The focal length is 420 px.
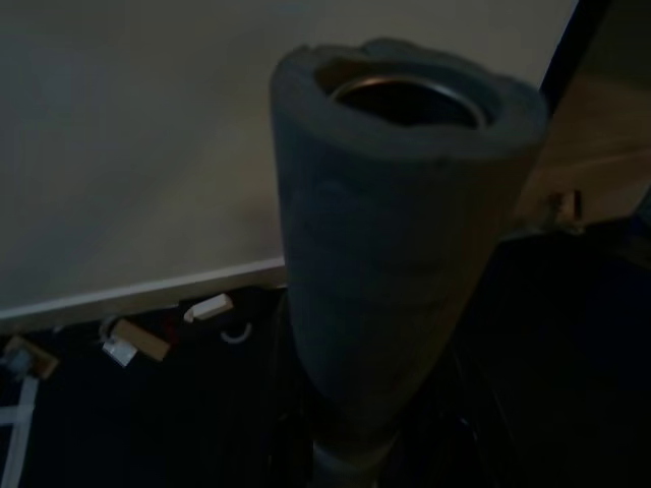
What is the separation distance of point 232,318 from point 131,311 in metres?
0.204

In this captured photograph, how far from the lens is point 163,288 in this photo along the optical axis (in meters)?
0.722

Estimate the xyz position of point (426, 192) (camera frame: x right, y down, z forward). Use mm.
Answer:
(11, -5, 47)

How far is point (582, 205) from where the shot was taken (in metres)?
0.798

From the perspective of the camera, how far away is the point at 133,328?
0.758 metres

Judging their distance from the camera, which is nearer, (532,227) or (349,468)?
(349,468)

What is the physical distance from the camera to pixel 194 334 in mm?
735

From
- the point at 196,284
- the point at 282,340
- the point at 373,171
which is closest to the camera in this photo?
the point at 373,171

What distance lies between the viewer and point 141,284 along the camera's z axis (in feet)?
2.354

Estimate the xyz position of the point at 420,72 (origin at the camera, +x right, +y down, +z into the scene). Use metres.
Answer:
(0.014, -0.026, 0.064)

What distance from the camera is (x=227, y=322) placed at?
0.729 metres

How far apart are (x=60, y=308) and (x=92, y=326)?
0.231 ft

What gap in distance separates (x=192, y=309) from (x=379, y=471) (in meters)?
0.694

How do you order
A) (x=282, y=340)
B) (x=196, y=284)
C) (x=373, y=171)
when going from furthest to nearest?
(x=196, y=284), (x=282, y=340), (x=373, y=171)

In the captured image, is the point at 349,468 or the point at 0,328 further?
the point at 0,328

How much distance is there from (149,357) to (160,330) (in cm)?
4.9

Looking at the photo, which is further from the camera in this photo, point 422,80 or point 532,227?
point 532,227

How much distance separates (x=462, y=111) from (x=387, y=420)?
53 millimetres

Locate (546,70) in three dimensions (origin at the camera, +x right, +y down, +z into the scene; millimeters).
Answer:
(230, -178, 437)

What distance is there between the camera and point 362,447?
0.080 meters

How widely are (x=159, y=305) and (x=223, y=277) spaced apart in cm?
15.3

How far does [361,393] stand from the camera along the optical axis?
0.212ft

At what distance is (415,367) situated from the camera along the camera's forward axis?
2.45 inches
